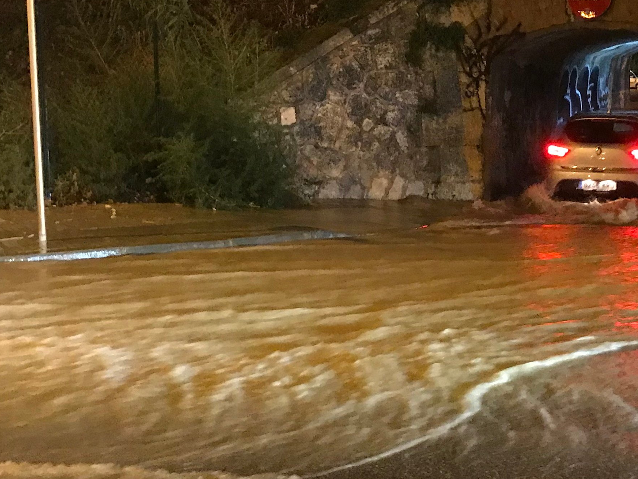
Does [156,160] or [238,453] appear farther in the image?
[156,160]

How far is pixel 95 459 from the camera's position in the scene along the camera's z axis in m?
6.20

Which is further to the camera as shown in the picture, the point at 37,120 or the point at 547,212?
the point at 547,212

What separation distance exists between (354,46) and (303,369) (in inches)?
457

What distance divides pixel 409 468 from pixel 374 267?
5.94m

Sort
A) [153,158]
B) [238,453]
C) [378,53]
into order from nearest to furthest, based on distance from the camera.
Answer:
[238,453]
[153,158]
[378,53]

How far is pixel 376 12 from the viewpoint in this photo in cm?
1890

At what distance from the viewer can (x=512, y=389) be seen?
23.7ft

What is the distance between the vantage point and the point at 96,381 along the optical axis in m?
7.67

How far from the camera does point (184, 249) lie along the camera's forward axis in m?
12.9

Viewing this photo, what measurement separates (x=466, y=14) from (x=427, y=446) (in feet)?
44.6

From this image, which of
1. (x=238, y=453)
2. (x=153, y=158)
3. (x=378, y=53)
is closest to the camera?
(x=238, y=453)

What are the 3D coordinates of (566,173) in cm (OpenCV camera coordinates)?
(355, -95, 1751)

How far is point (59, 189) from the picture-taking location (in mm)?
16049

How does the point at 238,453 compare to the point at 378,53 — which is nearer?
the point at 238,453

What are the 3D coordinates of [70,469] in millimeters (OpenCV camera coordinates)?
(-1156, 1083, 6051)

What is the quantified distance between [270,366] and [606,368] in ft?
6.95

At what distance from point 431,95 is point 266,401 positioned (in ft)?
41.1

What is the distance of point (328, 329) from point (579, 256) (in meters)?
4.33

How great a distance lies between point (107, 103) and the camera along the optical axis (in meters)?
16.5

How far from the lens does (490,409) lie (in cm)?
683

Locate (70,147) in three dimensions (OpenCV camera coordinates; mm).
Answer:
(-3094, -1155, 16212)

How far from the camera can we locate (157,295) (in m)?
10.4
